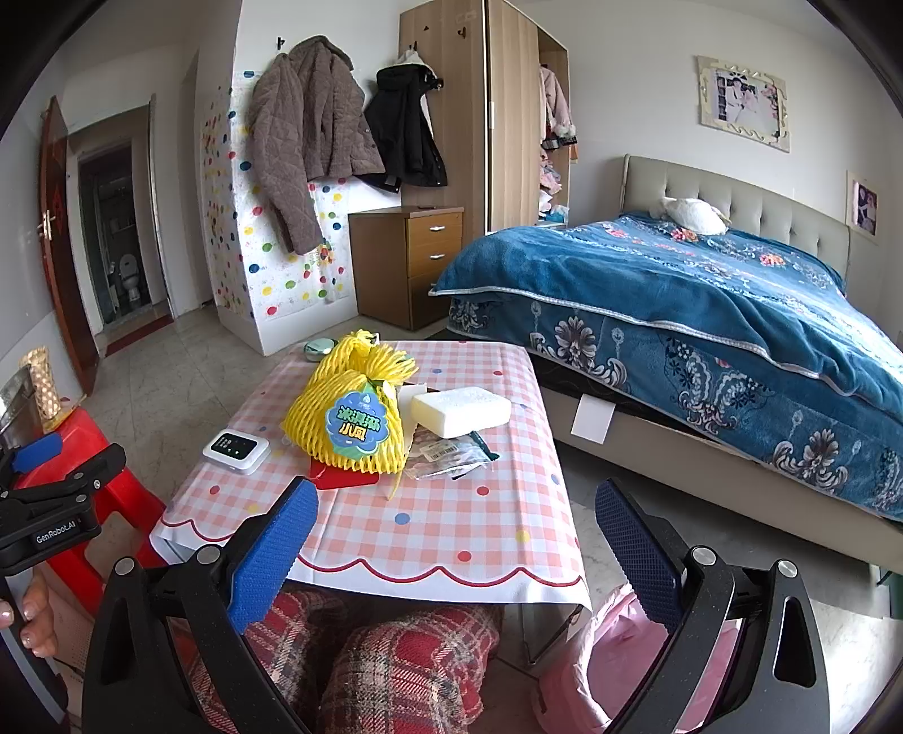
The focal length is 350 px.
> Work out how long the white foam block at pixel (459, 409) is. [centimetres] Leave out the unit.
11.6
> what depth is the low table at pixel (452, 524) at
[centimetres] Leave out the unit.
31.5
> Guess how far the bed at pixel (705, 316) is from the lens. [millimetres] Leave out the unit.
488
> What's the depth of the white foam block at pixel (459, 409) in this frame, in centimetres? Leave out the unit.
36.7
